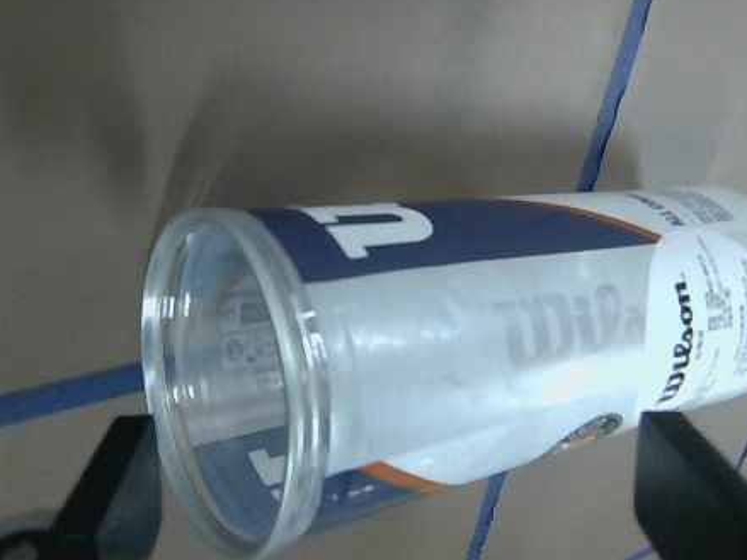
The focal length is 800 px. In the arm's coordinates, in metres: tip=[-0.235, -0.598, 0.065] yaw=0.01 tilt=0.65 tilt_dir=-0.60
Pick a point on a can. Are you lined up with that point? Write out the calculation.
Can: at (349, 361)
Going straight down, the gripper lands at: (392, 421)
Error right in the picture ≈ -0.007 m
Error up in the picture ≈ 0.014 m
Picture right, in the arm's axes = (cos(yaw), sin(yaw)) = (cos(0.01), sin(0.01)) = (1.000, 0.010)
Picture up, in the arm's axes = (-sin(yaw), cos(yaw)) = (-0.010, 1.000)
Move = error right * picture right + error up * picture up = -0.007 * (1.000, 0.010) + 0.014 * (-0.010, 1.000) = (-0.007, 0.014) m
Goal = tip + move = (-0.235, -0.598) + (-0.007, 0.014) = (-0.242, -0.584) m
Distance to move = sqrt((-0.007)^2 + 0.014^2) = 0.016 m
Lined up (within 0.02 m)? 0.016 < 0.02, so yes
